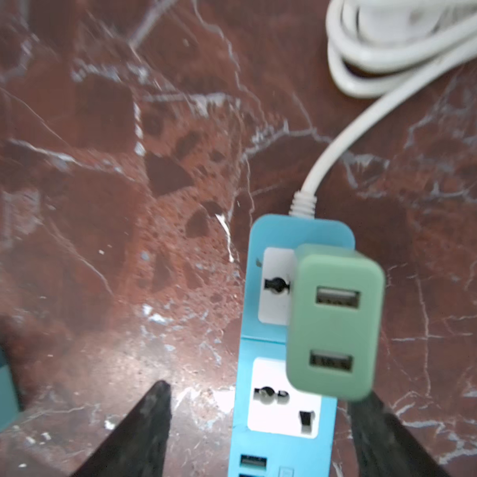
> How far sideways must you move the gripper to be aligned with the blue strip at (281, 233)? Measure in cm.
right 1.3 cm
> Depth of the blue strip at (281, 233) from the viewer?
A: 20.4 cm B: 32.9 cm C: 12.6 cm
C: 12.6 cm
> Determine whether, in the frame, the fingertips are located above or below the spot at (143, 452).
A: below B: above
B: above
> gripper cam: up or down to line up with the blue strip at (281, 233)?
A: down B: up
B: up
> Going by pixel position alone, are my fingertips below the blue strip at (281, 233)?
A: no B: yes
B: yes
